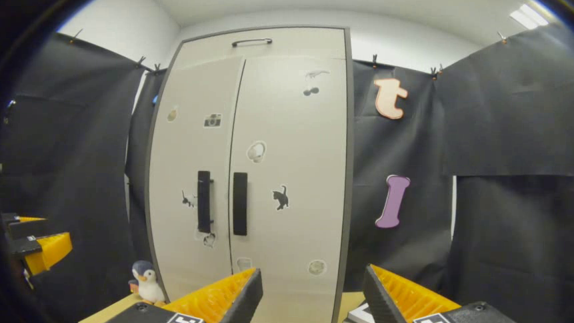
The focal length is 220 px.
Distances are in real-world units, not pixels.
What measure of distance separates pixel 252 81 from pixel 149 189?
40.2cm

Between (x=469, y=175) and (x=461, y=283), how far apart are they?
23.84 inches

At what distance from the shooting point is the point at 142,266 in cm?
52.5

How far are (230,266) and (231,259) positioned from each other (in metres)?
0.024

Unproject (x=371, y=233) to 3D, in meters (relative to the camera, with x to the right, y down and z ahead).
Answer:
(0.413, 0.397, 0.927)

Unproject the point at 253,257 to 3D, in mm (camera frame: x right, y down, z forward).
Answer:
(-81, 242, 434)

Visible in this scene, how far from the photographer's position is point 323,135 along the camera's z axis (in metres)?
0.456

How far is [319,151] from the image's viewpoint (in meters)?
0.452

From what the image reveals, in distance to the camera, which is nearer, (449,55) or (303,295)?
(303,295)

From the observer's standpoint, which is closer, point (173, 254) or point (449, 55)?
point (173, 254)

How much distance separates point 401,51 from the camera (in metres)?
1.040

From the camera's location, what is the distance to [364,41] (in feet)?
3.501

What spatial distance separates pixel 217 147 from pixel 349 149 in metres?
0.293

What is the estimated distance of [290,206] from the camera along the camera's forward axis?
0.443 m

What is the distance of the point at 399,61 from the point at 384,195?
3.007 feet

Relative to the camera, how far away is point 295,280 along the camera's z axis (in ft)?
1.393

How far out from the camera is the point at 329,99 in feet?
1.526

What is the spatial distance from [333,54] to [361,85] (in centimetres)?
60.1

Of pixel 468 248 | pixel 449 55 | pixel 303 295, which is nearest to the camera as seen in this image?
pixel 303 295

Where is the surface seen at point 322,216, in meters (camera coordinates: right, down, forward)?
(0.075, 0.133, 0.438)

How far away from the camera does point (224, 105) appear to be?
48.3 centimetres

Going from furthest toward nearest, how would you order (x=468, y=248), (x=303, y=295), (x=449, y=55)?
(x=449, y=55)
(x=468, y=248)
(x=303, y=295)
